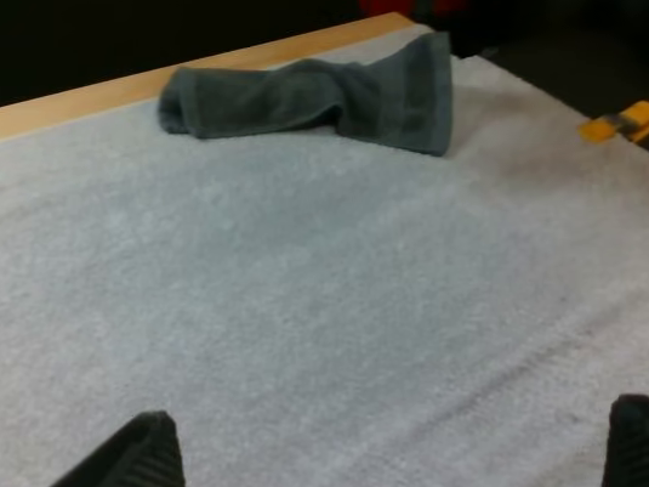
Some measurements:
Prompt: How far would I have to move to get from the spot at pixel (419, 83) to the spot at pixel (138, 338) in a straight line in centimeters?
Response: ~38.3 cm

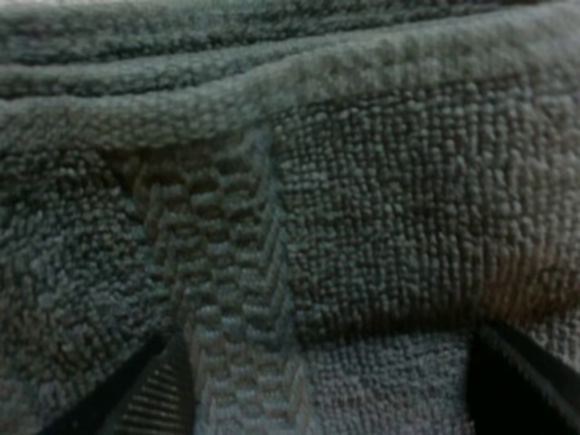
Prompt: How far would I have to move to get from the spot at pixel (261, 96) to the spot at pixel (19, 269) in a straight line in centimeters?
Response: ~5.2 cm

